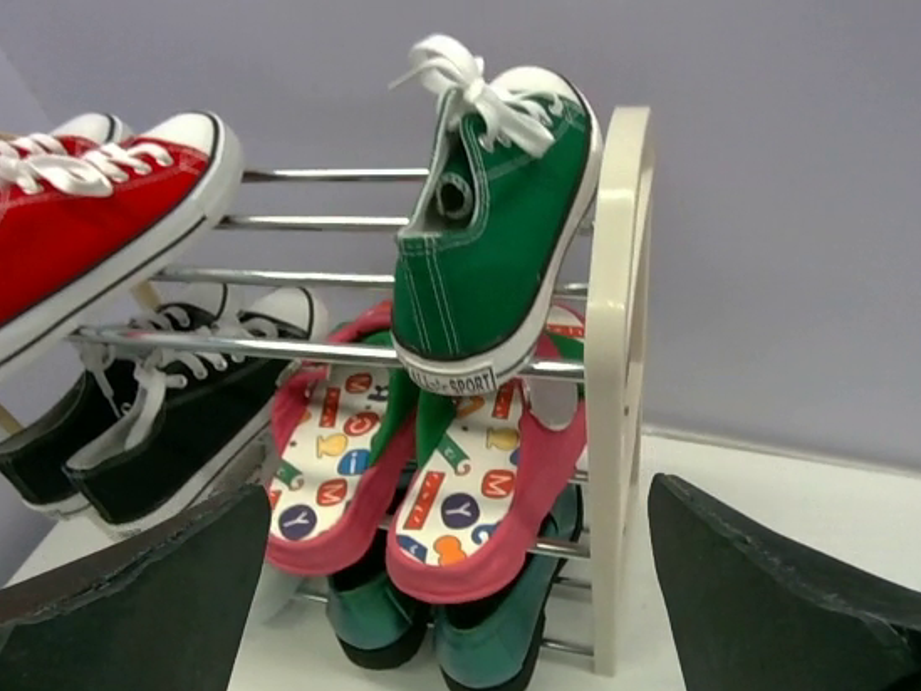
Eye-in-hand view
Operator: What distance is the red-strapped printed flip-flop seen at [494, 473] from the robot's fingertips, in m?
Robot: Estimated at 0.26 metres.
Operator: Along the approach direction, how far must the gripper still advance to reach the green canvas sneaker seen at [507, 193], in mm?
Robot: Still 188 millimetres.
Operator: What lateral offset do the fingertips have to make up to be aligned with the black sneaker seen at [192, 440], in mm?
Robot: Close to 197 millimetres to the left.
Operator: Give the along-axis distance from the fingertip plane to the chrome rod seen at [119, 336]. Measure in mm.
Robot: Looks like 183 millimetres.
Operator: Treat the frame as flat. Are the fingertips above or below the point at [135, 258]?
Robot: In the frame, the fingertips are below the point at [135, 258].
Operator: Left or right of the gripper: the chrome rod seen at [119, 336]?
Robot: Left, as far as I can tell.
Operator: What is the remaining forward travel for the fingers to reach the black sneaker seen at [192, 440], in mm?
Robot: 202 millimetres in the pointing direction.
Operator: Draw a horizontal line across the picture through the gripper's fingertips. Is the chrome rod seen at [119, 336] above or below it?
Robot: The chrome rod seen at [119, 336] appears above the gripper's fingertips in the picture.
